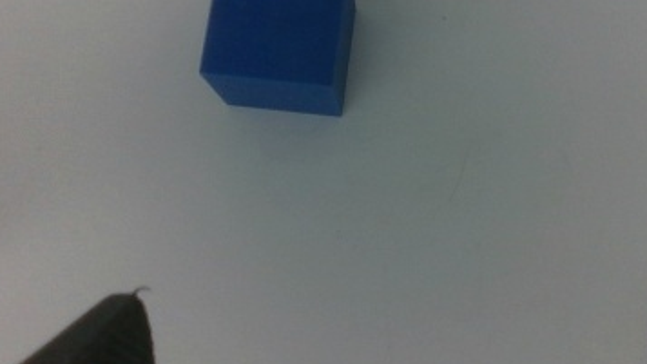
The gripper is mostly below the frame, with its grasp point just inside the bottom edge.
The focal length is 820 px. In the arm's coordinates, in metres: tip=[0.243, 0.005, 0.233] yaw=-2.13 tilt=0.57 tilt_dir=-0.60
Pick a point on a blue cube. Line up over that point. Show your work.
Blue cube: pixel (274, 66)
Where the gripper would land: (380, 321)
Offset right in the image ≈ -0.037 m
Offset up in the image ≈ 0.093 m
Image right, in the arm's axes = (cos(yaw), sin(yaw)) = (cos(-2.13), sin(-2.13)) = (-0.531, -0.848)
Image up, in the arm's axes = (-sin(yaw), cos(yaw)) = (0.848, -0.531)
Move = offset right * image right + offset up * image up = -0.037 * (-0.531, -0.848) + 0.093 * (0.848, -0.531) = (0.099, -0.018) m
New position = tip + move = (0.243, 0.005) + (0.099, -0.018) = (0.342, -0.013) m
Length of the move = sqrt(0.099^2 + (-0.018)^2) = 0.101 m
Lined up already (within 0.02 m)? 0.101 >= 0.02, so no
